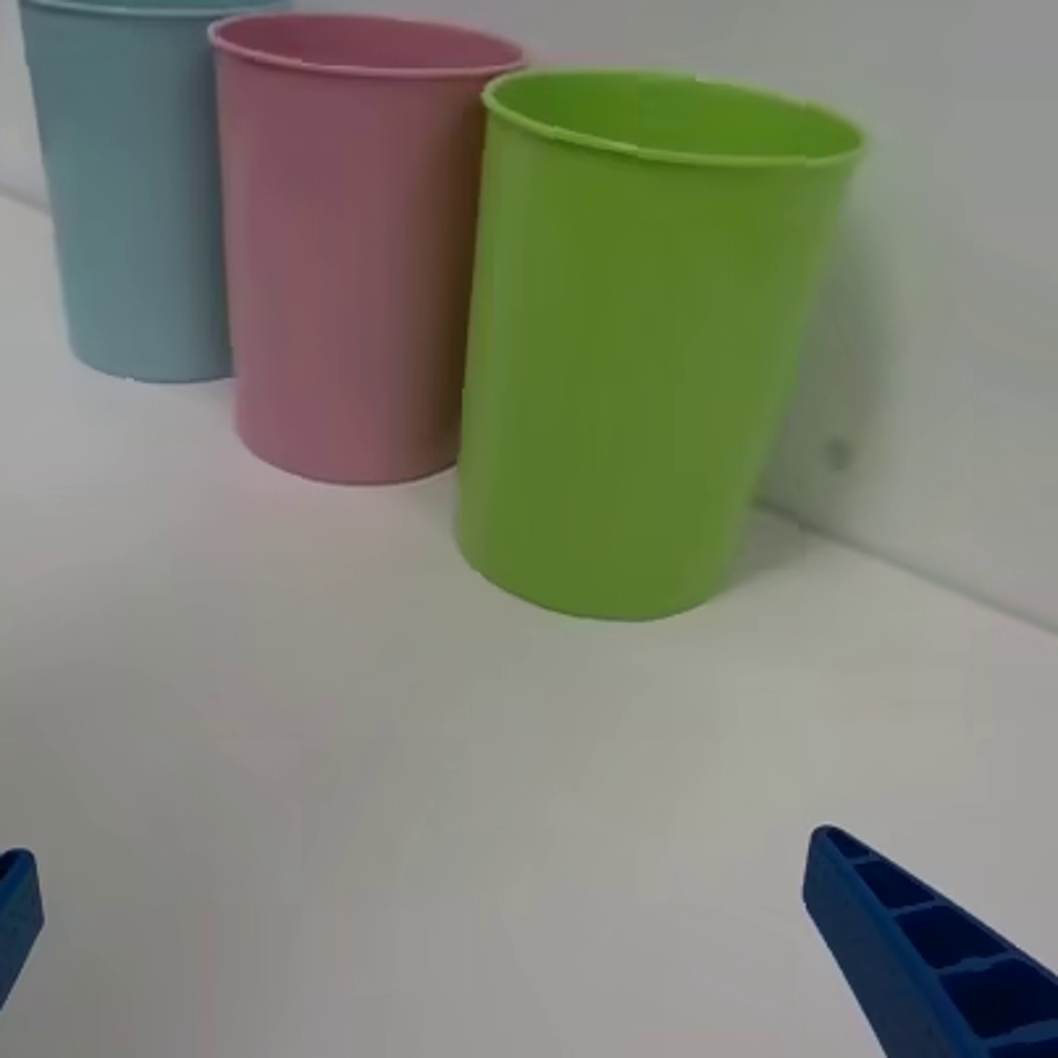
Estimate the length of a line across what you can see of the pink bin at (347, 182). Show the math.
Physical size: about 26.7 cm
Edges: (367, 17), (367, 481)
Size in pixels = 481 - 17 = 464 px
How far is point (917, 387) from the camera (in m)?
0.533
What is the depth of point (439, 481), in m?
0.614
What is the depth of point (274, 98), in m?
0.483
